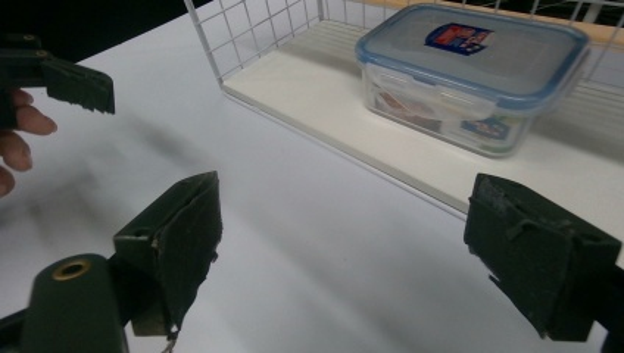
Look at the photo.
Is the spot at (520,102) farther from the camera than the spot at (321,158), or is it the other way around?
A) the spot at (520,102)
B) the spot at (321,158)
Answer: B
Is it the spot at (103,53) or the spot at (403,330) that's closer to the camera?
A) the spot at (103,53)
B) the spot at (403,330)
Answer: B
I'd like the distance from the camera to the spot at (328,230).
A) 0.870 meters
B) 0.328 meters
C) 0.201 meters
D) 0.534 meters
Answer: C
Give the depth of the spot at (349,277) relative to the camera.
A) 0.179 meters
B) 0.124 meters
C) 0.086 meters
Answer: A
Tell me how far into the scene the spot at (87,97) sits, measured from the camera.
A) 0.198 meters
B) 0.362 meters
C) 0.663 meters
D) 1.213 meters
Answer: A
Find the distance between the spot at (328,230) and the spot at (103,53).
A) 0.748 meters
B) 0.427 meters
C) 0.139 meters
D) 0.244 meters
Answer: B
How far from the spot at (349,277) is the spot at (321,158)?
A) 0.271 meters
B) 0.098 meters
C) 0.163 meters
Answer: B
